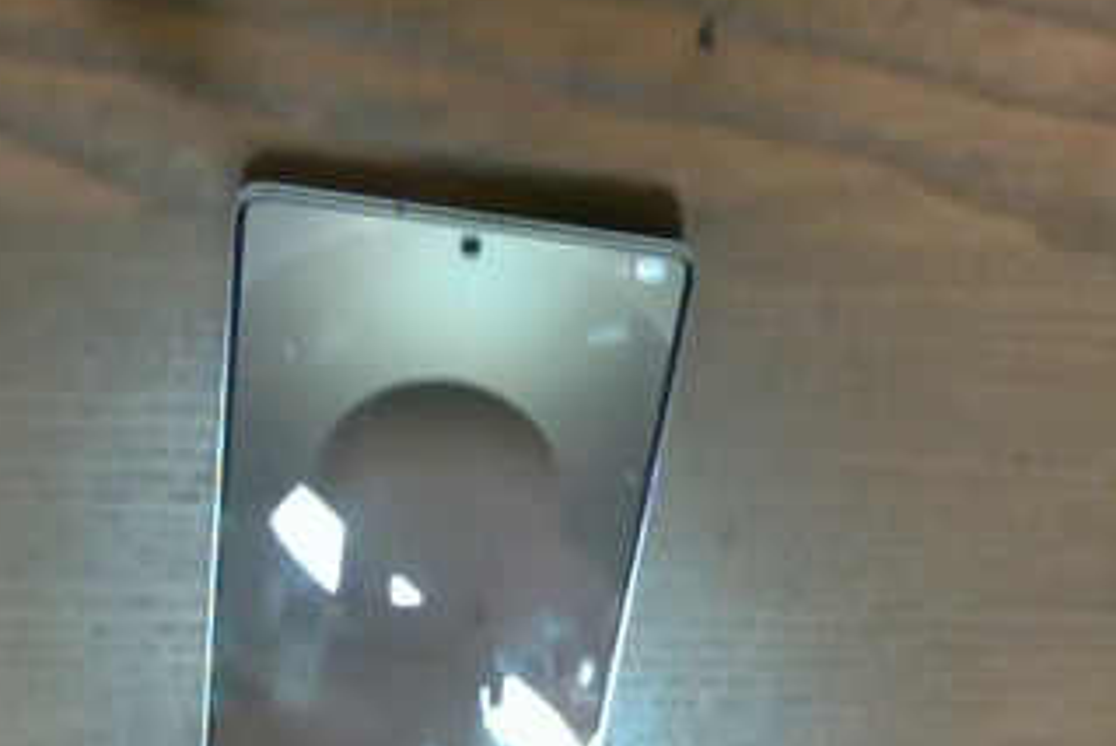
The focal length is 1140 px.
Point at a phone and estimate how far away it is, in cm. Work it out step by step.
Location: (449, 334)
Opposite edges: (215, 571), (627, 598)
Span in pixels = √((627 - 215)² + (598 - 571)²) = 413 px
True span ≈ 7.7 cm
Distance from the camera = focal length × true span / span in pixels = 1140 × 7.7 / 413 = 21.3 cm
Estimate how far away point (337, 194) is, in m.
0.19
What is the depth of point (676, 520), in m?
0.22
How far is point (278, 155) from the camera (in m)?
0.19
